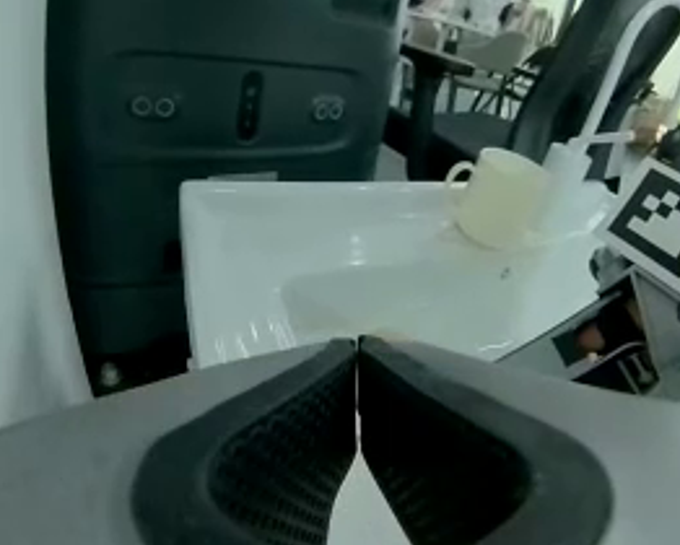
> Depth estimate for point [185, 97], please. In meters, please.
About 0.400 m from the camera.
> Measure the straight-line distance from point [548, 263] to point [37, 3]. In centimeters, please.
Looks like 61.8 cm.
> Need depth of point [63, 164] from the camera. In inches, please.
Its depth is about 15.3 in.
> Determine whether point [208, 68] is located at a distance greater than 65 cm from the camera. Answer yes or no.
no
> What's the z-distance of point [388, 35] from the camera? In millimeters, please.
Its depth is about 493 mm.
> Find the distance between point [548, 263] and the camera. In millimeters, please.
I'd estimate 487 mm.
